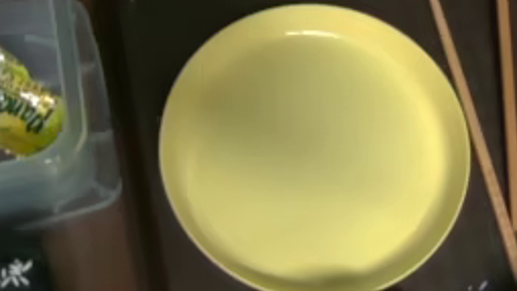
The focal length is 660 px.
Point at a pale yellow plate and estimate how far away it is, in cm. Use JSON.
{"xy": [312, 127], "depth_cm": 41.1}
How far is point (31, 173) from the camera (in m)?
0.31
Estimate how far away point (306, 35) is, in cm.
42.6
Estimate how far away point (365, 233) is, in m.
0.40
